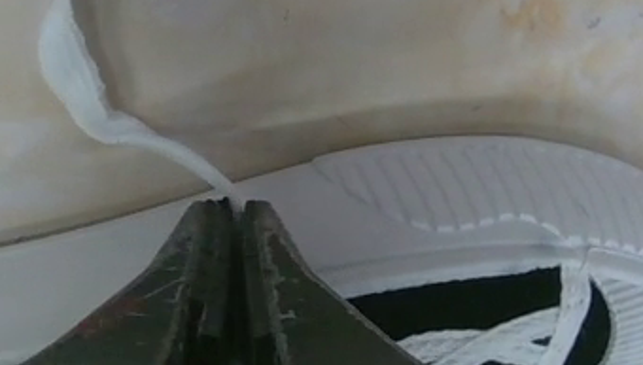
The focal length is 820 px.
depth of pixel <120, 182>
16.7 cm.
depth of pixel <203, 163>
16.9 cm.
depth of pixel <364, 288>
15.2 cm.
depth of pixel <248, 63>
15.9 cm.
depth of pixel <364, 284>
15.2 cm.
depth of pixel <167, 343>
8.5 cm.
So how far is pixel <120, 182> from pixel <167, 343>?
8.8 cm.
Give the depth of pixel <547, 129> relative to the camera.
19.4 cm.
